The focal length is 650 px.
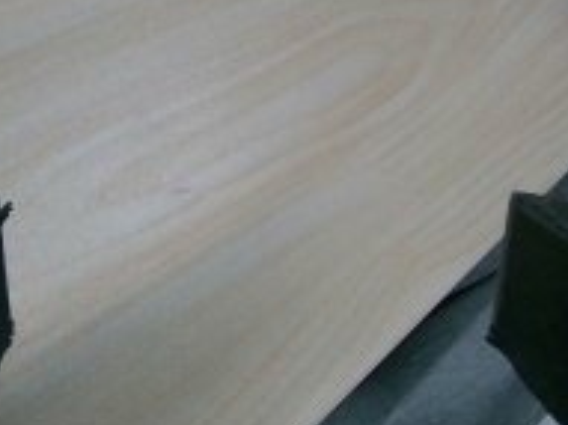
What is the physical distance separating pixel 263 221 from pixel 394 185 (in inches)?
1.81

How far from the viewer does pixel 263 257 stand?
158 mm

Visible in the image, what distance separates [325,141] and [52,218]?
8.2 cm

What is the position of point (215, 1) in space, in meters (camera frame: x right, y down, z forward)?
(-0.021, -0.065, 0.194)

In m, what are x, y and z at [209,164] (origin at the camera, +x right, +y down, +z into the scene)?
(-0.019, -0.012, 0.164)

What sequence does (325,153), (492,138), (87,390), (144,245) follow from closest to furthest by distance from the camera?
(87,390) → (144,245) → (325,153) → (492,138)

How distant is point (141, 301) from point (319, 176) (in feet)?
0.209

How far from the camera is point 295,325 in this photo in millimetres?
153

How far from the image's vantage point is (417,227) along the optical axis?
0.186 meters

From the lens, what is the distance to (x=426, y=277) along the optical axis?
178 millimetres

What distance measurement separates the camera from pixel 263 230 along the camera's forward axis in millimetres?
162

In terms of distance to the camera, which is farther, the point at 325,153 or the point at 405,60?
the point at 405,60

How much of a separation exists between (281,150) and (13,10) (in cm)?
8.0

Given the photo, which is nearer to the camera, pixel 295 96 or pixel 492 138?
pixel 295 96

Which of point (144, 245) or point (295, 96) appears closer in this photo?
point (144, 245)

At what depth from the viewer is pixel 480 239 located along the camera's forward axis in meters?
0.194

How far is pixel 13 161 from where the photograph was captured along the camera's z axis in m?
0.140

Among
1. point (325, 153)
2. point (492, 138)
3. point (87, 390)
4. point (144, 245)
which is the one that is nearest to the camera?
point (87, 390)

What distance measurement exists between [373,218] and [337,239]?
0.049 ft

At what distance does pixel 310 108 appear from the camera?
0.190 metres

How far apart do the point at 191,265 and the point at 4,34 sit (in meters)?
0.077

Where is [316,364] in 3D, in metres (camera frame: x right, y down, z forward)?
(0.007, 0.034, 0.151)

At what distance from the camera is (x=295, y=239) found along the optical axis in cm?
16.5
